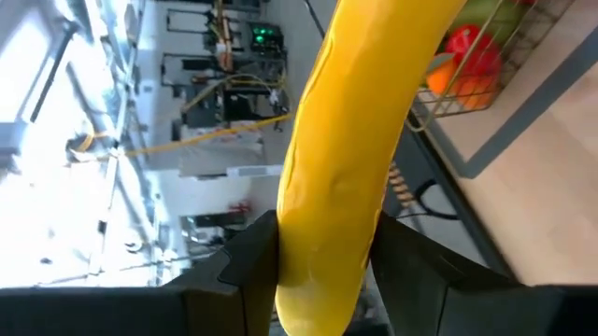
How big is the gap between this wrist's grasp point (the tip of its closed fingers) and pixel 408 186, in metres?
0.49

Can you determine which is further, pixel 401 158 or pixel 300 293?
pixel 401 158

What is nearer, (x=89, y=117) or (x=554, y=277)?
(x=554, y=277)

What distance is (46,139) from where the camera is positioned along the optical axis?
3.41m

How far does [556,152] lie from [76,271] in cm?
456.1

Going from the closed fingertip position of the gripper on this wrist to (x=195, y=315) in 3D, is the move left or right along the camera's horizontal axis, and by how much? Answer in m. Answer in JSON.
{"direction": "left", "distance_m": 0.023}

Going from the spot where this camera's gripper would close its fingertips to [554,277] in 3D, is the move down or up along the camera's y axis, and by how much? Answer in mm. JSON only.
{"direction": "down", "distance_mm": 101}

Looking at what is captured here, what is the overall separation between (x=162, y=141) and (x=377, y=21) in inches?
214.74

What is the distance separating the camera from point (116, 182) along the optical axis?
172.89 inches

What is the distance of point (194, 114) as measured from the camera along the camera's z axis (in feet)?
14.97

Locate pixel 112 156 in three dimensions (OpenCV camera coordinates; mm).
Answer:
(-2741, -213, 4361)

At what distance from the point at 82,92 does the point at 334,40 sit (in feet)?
16.55

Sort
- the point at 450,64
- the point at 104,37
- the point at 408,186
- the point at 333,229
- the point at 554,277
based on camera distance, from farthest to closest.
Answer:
the point at 104,37 → the point at 408,186 → the point at 554,277 → the point at 450,64 → the point at 333,229

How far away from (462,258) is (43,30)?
4.91 metres

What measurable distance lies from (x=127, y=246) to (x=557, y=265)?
16.533ft

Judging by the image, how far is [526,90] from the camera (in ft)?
1.17

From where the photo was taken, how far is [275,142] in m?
5.20

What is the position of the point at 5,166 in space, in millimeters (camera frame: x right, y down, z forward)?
(-2917, -43, 2951)

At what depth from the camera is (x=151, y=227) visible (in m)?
4.78

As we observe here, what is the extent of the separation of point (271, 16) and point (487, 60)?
17.851ft

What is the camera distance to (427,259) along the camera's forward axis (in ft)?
0.22

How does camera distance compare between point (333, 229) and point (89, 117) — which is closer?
point (333, 229)

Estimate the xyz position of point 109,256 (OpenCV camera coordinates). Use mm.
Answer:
(-2632, 1173, 4120)

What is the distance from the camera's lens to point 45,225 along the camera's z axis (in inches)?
129.42

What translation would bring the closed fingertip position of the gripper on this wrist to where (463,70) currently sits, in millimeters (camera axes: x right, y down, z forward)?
(168, -129, 218)

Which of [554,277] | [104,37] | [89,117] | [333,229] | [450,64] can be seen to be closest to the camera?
[333,229]

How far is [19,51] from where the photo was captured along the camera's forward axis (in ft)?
10.46
